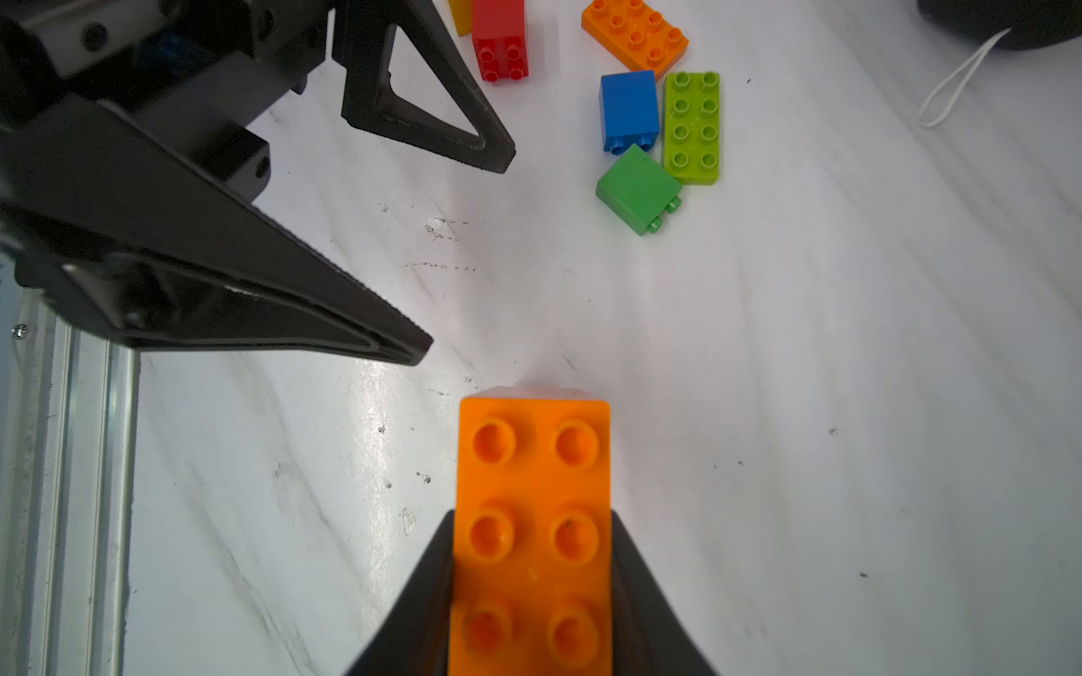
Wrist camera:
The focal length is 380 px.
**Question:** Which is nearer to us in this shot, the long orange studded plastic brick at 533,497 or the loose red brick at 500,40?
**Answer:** The long orange studded plastic brick

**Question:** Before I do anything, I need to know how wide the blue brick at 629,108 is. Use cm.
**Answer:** Around 3.3 centimeters

